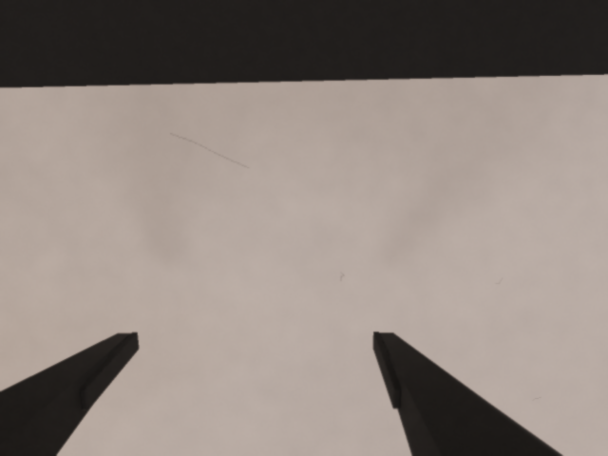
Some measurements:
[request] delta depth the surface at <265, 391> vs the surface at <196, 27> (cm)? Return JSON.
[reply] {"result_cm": 3.1}
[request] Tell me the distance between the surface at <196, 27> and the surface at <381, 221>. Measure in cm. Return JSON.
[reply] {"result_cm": 8.8}
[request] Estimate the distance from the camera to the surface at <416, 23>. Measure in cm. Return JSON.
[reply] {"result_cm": 12.1}
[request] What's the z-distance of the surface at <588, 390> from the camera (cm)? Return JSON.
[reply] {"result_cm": 15.2}
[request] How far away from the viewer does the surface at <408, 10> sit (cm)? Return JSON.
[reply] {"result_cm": 12.0}
